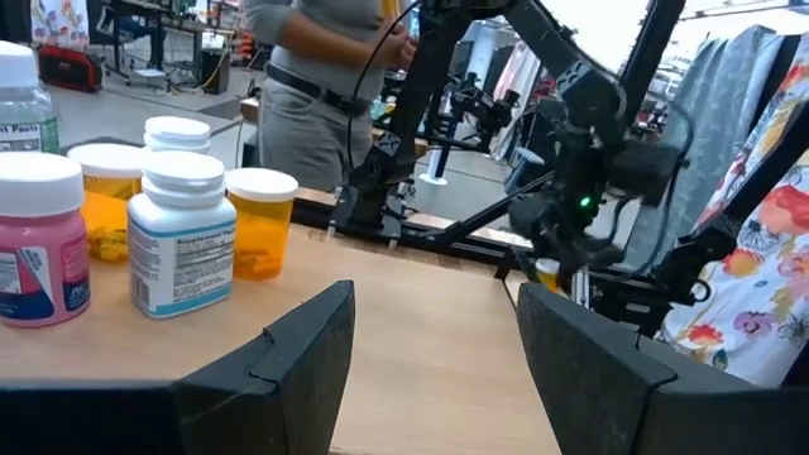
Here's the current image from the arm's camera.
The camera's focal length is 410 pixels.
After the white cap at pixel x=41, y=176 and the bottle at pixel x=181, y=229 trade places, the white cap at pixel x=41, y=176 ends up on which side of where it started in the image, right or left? right
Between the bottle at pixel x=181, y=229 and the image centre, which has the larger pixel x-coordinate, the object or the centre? the centre
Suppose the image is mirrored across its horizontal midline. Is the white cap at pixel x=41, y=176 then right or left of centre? left
